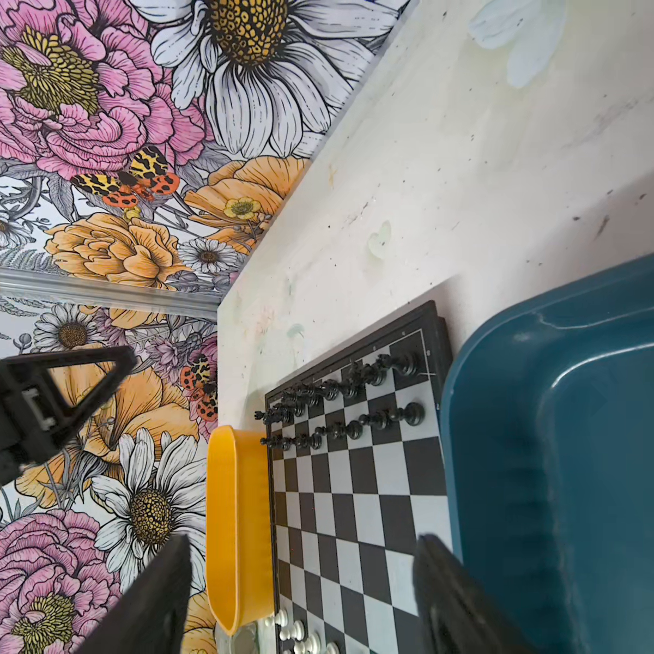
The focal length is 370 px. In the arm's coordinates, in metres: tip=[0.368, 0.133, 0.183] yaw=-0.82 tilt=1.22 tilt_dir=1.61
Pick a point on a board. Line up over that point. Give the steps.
Board: pixel (361, 491)
Going straight down, the gripper lands at: (624, 495)
Error right in the picture: about -0.181 m
Error up in the picture: about -0.024 m
Picture right, in the arm's axes = (cos(yaw), sin(yaw)) = (cos(-0.82), sin(-0.82)) = (0.682, -0.731)
Picture up, in the arm's axes = (-sin(yaw), cos(yaw)) = (0.731, 0.682)
Move = error right * picture right + error up * picture up = -0.181 * (0.682, -0.731) + (-0.024) * (0.731, 0.682) = (-0.141, 0.116) m
Target = tip + move = (0.368, 0.133) + (-0.141, 0.116) = (0.227, 0.249) m
Distance to move = sqrt((-0.141)^2 + 0.116^2) = 0.183 m
Lined up before moving (within 0.02 m)? 0.183 >= 0.02, so no
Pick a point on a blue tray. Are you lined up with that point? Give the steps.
Blue tray: pixel (640, 396)
Going straight down, the gripper lands at: (624, 495)
Error right in the picture: about 0.013 m
Error up in the picture: about 0.041 m
Picture right, in the arm's axes = (cos(yaw), sin(yaw)) = (cos(-0.82), sin(-0.82)) = (0.682, -0.731)
Picture up, in the arm's axes = (-sin(yaw), cos(yaw)) = (0.731, 0.682)
Move = error right * picture right + error up * picture up = 0.013 * (0.682, -0.731) + 0.041 * (0.731, 0.682) = (0.039, 0.018) m
Target = tip + move = (0.368, 0.133) + (0.039, 0.018) = (0.407, 0.151) m
Distance to move = sqrt(0.039^2 + 0.018^2) = 0.043 m
Lined up (within 0.02 m)? 0.043 >= 0.02, so no
